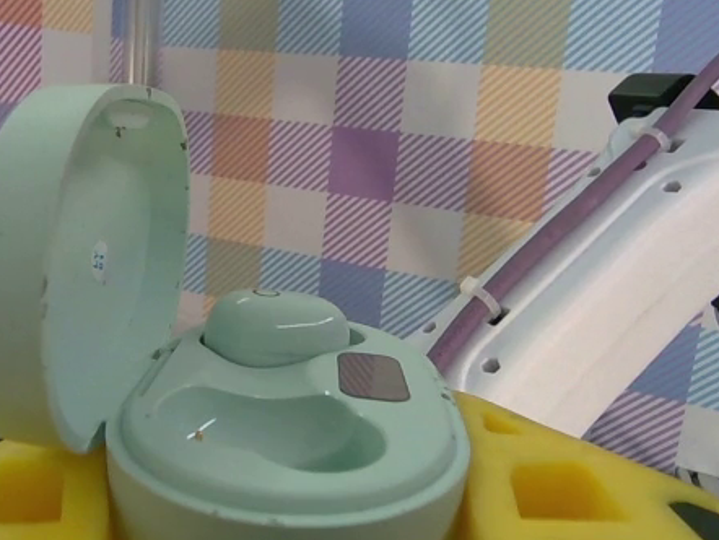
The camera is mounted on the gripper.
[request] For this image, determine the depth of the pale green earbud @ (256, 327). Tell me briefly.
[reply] Depth: 3.3 inches.
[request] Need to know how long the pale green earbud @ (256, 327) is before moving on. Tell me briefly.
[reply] Maybe 0.8 inches.
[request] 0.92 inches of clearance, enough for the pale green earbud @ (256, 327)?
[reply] Yes
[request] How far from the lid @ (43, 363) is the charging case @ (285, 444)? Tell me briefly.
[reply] About 1.1 inches apart.
